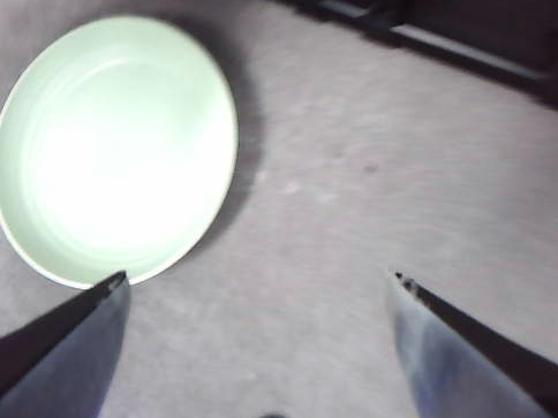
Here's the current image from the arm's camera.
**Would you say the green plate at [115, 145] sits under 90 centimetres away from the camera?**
Yes.

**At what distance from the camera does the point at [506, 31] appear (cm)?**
32.2 centimetres, roughly.

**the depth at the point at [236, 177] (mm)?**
About 367 millimetres.

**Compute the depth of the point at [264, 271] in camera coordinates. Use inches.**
Its depth is about 13.9 inches.

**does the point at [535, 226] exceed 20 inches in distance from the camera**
No.

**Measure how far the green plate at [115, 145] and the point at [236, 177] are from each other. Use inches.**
Straight line: 4.0 inches.

